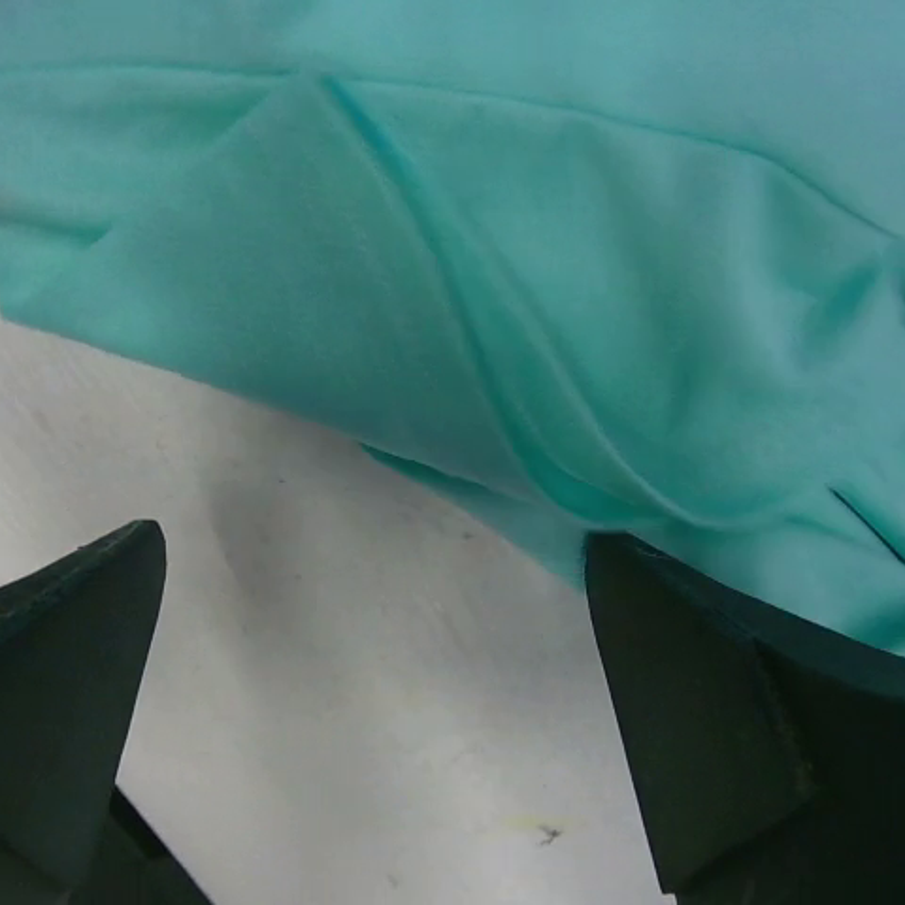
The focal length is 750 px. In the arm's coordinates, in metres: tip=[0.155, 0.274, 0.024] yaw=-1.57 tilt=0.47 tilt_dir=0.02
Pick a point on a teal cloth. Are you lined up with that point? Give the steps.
Teal cloth: at (641, 264)
Spot straight below the gripper: (376, 492)
Offset right in the picture ≈ 0.050 m
Offset up in the picture ≈ 0.054 m
Picture right, in the arm's axes = (cos(yaw), sin(yaw)) = (cos(-1.57), sin(-1.57)) = (0.001, -1.000)
Picture up, in the arm's axes = (-sin(yaw), cos(yaw)) = (1.000, 0.001)
Move = offset right × picture right + offset up × picture up = 0.050 × (0.001, -1.000) + 0.054 × (1.000, 0.001) = (0.054, -0.050) m
New position = tip + move = (0.155, 0.274) + (0.054, -0.050) = (0.209, 0.224) m
Distance to move = √(0.054² + (-0.050)²) = 0.074 m
Lined up (within 0.02 m)? 0.074 ≥ 0.02, so no
